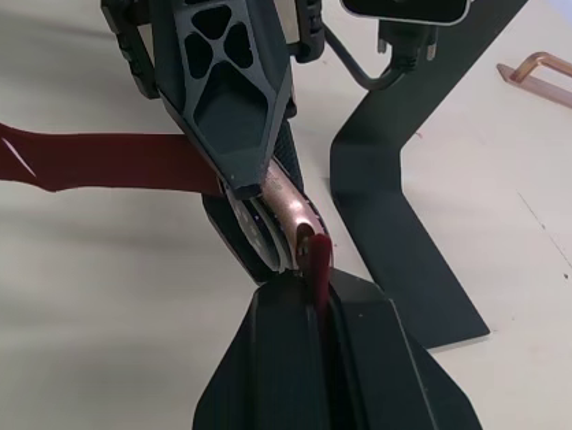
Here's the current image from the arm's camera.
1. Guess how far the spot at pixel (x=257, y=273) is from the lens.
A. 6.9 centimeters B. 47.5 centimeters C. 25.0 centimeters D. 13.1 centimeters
D.
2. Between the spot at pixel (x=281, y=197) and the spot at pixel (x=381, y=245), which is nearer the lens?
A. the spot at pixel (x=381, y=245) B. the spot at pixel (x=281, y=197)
B.
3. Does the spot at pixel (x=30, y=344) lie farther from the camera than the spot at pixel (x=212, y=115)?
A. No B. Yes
B.
